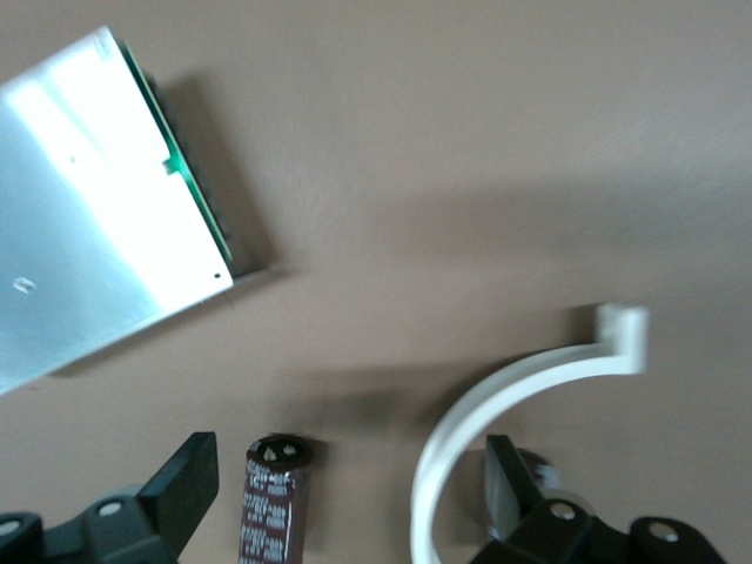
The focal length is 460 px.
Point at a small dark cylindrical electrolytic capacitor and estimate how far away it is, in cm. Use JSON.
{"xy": [277, 470], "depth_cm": 19.3}
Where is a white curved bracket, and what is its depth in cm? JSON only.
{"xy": [617, 351], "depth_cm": 17.8}
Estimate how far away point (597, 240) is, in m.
0.194
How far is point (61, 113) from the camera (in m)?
0.165
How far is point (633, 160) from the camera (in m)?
0.188
